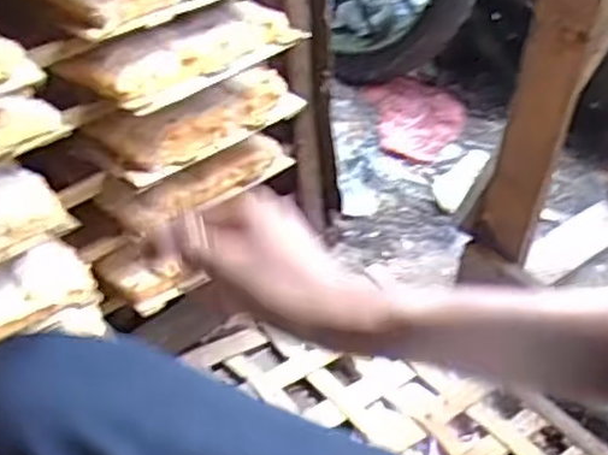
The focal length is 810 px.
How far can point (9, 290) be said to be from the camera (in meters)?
0.756

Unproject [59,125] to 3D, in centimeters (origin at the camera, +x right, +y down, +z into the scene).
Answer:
(-21.4, -8.7, 71.7)

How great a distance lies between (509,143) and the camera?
92.9 cm

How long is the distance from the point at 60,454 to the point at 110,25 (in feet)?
1.719

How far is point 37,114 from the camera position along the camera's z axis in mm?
709

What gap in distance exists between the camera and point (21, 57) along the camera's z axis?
2.212 feet

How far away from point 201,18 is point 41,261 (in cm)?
28.2

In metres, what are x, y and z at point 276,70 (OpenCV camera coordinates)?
(-0.031, -0.173, 0.920)

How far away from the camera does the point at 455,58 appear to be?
155.7 centimetres

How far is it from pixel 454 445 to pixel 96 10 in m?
0.573

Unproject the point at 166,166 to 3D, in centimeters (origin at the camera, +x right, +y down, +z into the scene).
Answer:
(-13.9, -6.0, 82.6)

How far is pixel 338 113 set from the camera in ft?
4.752

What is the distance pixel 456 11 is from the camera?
149.5 centimetres

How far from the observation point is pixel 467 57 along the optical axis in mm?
1562

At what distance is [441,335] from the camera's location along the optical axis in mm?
392
